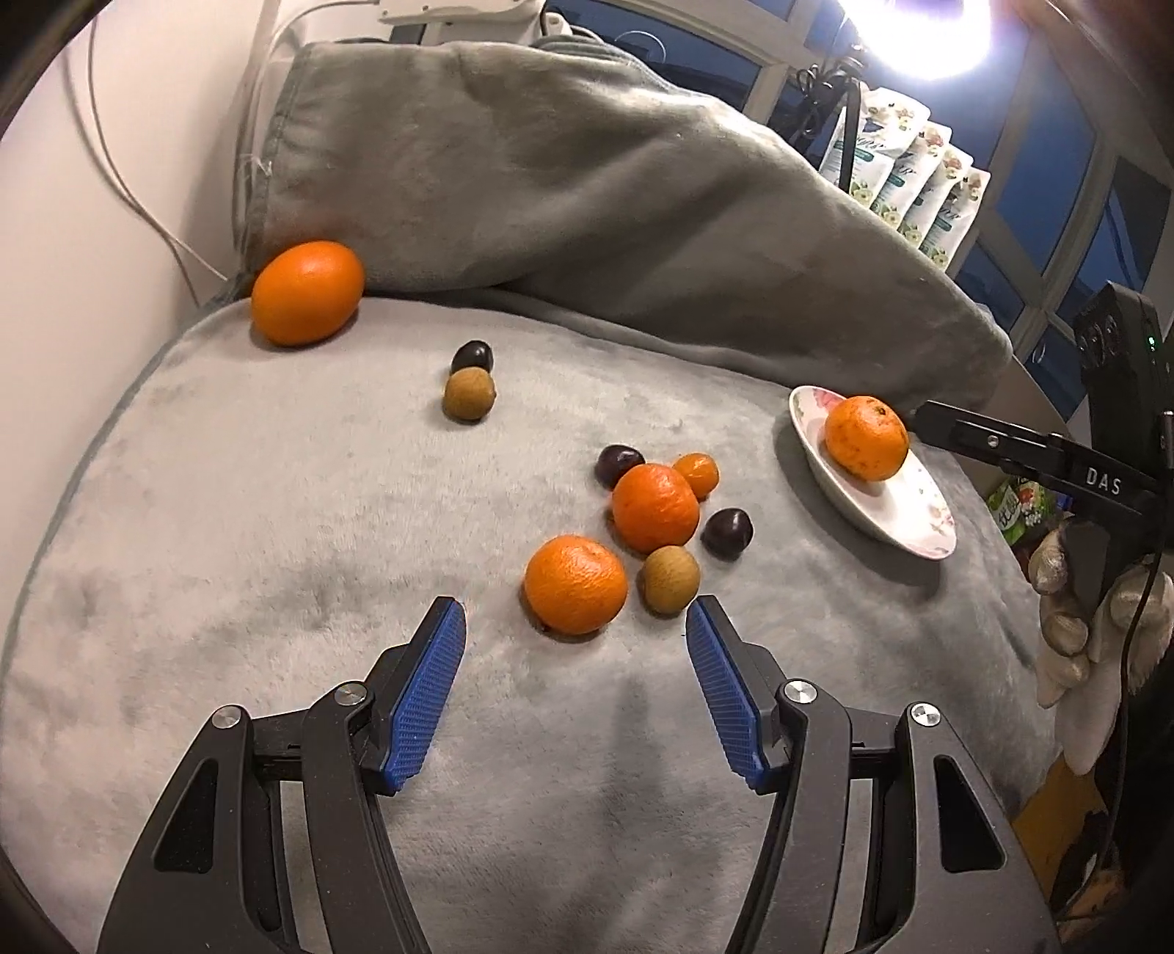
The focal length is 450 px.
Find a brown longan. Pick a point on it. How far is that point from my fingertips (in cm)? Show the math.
Where the fingertips would meet: pixel (576, 604), depth ~ 13.1 cm
Brown longan: pixel (668, 578), depth ~ 17.5 cm
Ahead = object depth - fingertip depth = 17.5 - 13.1 = 4.4 cm
Right of the fingertips ~ 3.7 cm
Down from the fingertips ~ 0.2 cm
Distance = sqrt(ahead**2 + right**2 + down**2) = sqrt(4.4**2 + 3.7**2 + 0.2**2) = 5.8 cm
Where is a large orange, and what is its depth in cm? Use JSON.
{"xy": [309, 292], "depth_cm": 20.7}
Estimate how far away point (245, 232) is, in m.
0.19
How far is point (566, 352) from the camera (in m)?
0.30
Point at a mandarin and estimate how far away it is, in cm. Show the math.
Pixel: (577, 593)
Opposite edges: (537, 623), (610, 549)
Apparent size = sqrt((610 - 537)**2 + (623 - 549)**2) = 104 px
Physical size ~ 3.8 cm
Distance = focal length * physical size / apparent size = 450 * 3.8 / 104 = 16.4 cm
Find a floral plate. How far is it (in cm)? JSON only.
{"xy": [909, 514], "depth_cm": 29.5}
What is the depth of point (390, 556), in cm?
16.1
